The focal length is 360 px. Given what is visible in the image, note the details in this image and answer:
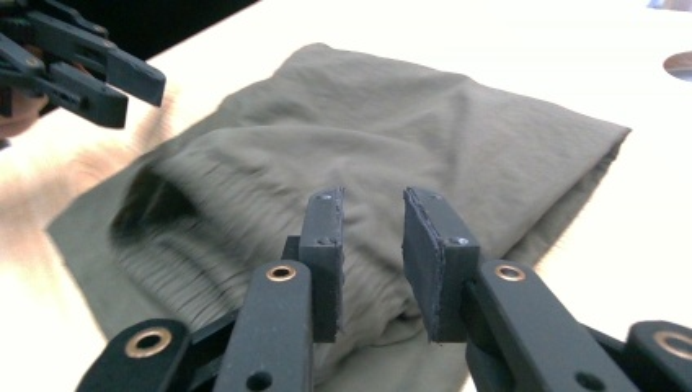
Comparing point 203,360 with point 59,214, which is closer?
point 203,360

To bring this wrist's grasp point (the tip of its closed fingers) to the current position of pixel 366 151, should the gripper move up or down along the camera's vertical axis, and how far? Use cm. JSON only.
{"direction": "up", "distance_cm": 3.7}

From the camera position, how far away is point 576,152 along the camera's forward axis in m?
0.22

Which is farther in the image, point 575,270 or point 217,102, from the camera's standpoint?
point 217,102

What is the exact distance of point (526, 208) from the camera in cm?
19.9

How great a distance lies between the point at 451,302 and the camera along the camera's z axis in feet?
0.25

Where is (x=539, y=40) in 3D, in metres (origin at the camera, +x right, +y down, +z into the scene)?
(0.185, -0.149, 0.336)

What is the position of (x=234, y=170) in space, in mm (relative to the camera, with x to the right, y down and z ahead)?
(-65, -14, 206)

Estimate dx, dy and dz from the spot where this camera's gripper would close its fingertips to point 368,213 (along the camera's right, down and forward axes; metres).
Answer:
(0.004, 0.004, 0.094)

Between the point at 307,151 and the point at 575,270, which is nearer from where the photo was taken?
the point at 575,270

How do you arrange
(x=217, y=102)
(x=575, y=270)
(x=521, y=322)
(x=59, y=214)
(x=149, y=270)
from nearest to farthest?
(x=521, y=322) < (x=575, y=270) < (x=149, y=270) < (x=59, y=214) < (x=217, y=102)

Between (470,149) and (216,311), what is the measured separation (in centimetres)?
18.6

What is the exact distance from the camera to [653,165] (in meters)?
0.22

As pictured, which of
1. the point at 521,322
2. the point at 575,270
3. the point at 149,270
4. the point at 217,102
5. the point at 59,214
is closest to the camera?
the point at 521,322

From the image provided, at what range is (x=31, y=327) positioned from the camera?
0.23 meters

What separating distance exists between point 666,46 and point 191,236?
39.7 centimetres

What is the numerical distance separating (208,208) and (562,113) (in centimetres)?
24.0

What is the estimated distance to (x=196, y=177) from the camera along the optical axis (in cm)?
20.5

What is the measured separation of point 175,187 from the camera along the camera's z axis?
22.1cm

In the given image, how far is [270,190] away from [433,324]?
0.455ft

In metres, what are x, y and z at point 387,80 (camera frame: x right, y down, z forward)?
(0.035, -0.095, 0.294)

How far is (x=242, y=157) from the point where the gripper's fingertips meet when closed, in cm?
12.4

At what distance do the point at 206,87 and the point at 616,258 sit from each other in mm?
416

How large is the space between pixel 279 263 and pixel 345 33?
0.42 m

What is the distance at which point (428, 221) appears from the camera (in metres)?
0.09

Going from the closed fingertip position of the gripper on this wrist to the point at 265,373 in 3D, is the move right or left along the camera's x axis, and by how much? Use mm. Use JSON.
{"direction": "left", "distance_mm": 20}

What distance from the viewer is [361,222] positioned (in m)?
0.20
